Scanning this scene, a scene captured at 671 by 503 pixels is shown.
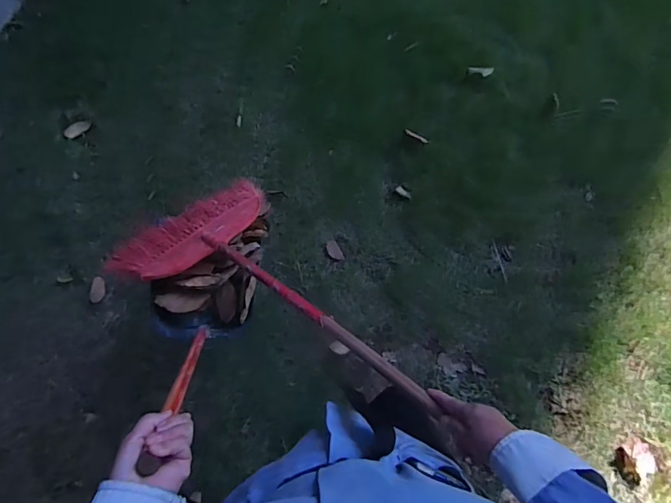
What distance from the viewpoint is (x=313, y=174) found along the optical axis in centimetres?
159.2

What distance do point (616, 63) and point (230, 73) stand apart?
1.524 m

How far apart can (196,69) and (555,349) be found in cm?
165.5

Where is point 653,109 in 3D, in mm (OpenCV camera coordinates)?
(1157, -518, 1598)

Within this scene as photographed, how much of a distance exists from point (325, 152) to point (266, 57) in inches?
19.03

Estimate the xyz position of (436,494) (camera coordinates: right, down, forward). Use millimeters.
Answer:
(70, 167, 302)

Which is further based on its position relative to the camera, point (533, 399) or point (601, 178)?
point (601, 178)

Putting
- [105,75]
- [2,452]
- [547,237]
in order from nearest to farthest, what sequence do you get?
[2,452] < [547,237] < [105,75]

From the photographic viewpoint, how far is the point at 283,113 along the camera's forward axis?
5.456 ft

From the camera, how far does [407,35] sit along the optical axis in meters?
1.780

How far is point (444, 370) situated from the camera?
135.7cm

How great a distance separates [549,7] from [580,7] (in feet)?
0.436

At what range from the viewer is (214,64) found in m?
1.747

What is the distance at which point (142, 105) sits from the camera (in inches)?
67.83

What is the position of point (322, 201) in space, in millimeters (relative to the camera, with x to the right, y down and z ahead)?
(-46, -177, 1553)

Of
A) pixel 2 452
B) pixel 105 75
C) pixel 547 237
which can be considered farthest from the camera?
pixel 105 75

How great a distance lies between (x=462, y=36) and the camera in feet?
6.024

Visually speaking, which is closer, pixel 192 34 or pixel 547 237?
pixel 547 237

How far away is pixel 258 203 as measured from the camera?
40.16 inches

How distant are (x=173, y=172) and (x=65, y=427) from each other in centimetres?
85.6

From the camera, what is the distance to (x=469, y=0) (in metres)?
1.831

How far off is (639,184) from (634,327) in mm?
502

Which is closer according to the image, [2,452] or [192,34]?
[2,452]
